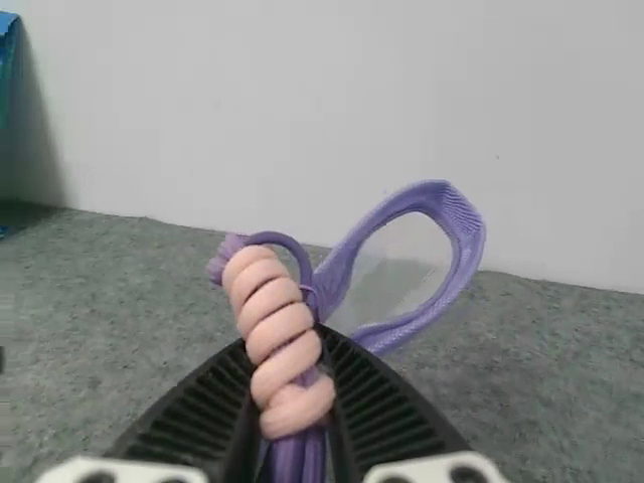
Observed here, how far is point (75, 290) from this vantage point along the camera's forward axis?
439 mm

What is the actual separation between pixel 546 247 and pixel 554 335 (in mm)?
104

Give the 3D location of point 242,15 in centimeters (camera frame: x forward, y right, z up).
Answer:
(43.4, -8.6, 21.6)

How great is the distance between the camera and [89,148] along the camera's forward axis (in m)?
0.538

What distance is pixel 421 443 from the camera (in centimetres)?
8.3

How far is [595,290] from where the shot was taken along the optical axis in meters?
0.483

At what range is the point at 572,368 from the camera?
38.5 centimetres

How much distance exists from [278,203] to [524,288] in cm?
28.5

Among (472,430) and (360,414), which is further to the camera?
(472,430)

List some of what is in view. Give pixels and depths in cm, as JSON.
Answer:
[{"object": "coil", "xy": [282, 343], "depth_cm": 10.4}]

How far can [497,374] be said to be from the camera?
37.3cm

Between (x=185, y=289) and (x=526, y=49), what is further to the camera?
(x=185, y=289)

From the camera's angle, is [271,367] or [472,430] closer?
[271,367]

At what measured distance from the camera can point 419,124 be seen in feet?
1.467

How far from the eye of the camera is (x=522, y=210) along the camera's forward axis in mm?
467

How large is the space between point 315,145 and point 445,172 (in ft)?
0.453

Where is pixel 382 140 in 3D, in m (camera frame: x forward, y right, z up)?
(0.462, 0.052, 0.104)

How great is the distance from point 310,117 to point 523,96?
0.668ft
